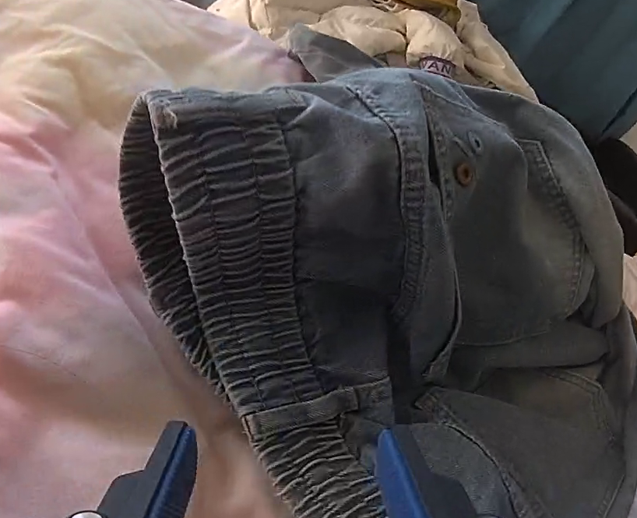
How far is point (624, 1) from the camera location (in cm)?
128.5

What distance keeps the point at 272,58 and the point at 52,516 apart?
428 mm

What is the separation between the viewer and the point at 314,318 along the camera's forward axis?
0.653 feet

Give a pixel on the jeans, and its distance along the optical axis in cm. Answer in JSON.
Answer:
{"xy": [441, 249], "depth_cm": 21.1}

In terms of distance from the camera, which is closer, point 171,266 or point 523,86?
point 171,266

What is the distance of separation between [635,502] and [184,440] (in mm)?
474

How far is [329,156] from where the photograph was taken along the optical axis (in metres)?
0.188

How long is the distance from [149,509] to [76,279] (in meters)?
0.149

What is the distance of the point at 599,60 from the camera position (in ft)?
4.856

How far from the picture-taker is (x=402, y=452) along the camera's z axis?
3.86 inches

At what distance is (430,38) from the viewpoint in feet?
3.095

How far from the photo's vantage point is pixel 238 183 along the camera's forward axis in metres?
0.176

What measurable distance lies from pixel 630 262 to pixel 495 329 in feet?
2.449

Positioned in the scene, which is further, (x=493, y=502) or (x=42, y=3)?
(x=42, y=3)

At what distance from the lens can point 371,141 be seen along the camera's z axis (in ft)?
0.631

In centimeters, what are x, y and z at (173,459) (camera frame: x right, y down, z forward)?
(-3.1, 4.3, 9.4)

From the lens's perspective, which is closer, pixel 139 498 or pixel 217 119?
pixel 139 498

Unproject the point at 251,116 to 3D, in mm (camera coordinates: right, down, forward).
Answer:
(-25, -55, 177)
